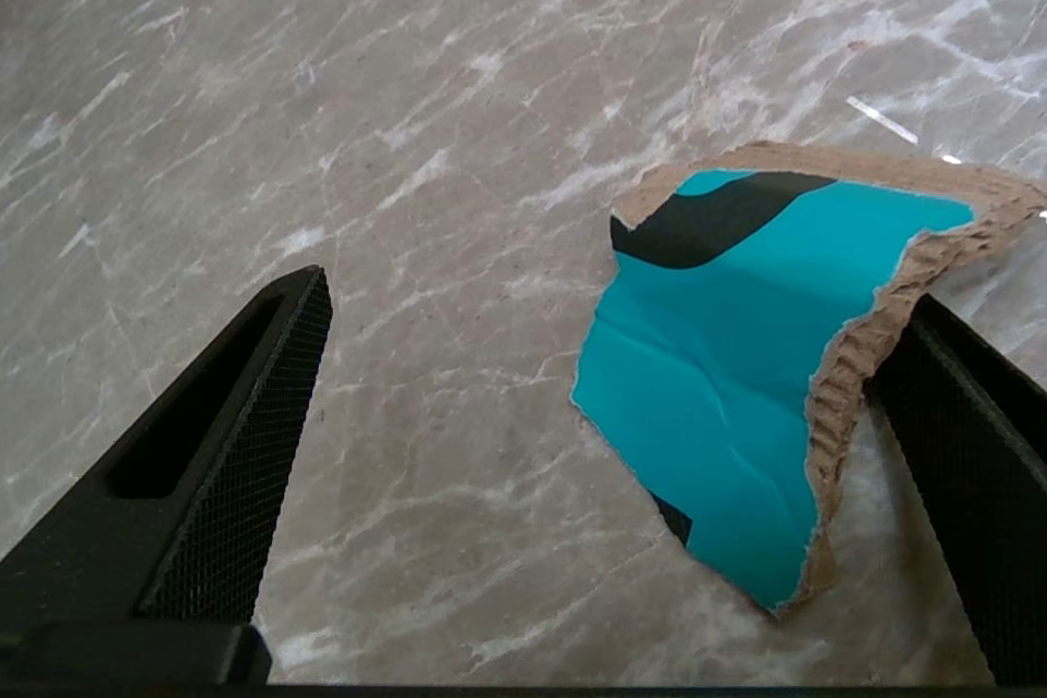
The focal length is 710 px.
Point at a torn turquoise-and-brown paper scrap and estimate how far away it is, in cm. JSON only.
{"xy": [786, 242], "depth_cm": 10.6}
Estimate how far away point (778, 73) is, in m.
0.159
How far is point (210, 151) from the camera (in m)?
0.246
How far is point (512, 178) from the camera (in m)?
0.183
